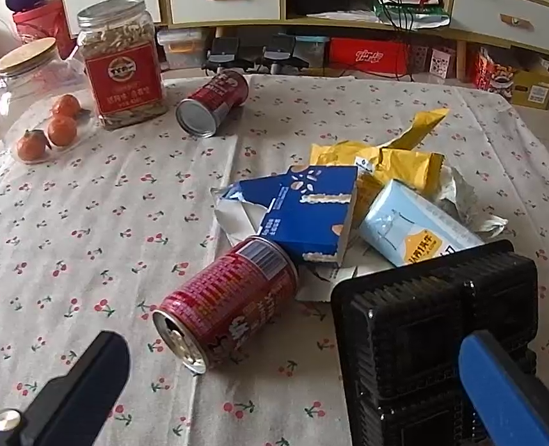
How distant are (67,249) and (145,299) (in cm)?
10.1

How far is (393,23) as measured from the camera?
1064 millimetres

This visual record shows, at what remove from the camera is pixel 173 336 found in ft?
0.745

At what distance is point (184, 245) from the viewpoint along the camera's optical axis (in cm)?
31.8

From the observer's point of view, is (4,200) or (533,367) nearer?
(533,367)

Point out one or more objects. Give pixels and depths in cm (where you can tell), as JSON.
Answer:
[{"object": "torn blue box", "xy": [310, 213], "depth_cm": 27.6}, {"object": "yellow wrapper", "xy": [393, 155], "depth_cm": 29.4}, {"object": "light blue carton", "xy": [413, 226], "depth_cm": 25.3}, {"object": "black plastic tray", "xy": [438, 360], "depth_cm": 16.4}, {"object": "red can", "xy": [227, 312], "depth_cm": 22.0}, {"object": "glass jug", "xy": [22, 85]}]

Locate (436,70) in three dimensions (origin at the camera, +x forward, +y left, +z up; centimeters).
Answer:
(128.1, -59.0, 56.4)

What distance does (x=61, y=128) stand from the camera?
16.60 inches

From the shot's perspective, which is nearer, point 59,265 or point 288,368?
point 288,368

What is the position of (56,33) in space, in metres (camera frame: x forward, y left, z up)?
(1.201, 0.833, 0.713)

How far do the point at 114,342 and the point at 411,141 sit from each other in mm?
263

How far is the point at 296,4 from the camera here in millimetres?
1150

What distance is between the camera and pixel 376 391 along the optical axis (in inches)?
6.39

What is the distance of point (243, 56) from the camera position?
1.216m

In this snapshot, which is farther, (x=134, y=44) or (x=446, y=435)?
(x=134, y=44)

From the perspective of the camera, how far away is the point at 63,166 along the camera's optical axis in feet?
1.331

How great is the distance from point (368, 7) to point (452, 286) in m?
1.275

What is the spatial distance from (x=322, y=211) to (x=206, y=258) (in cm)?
9.9
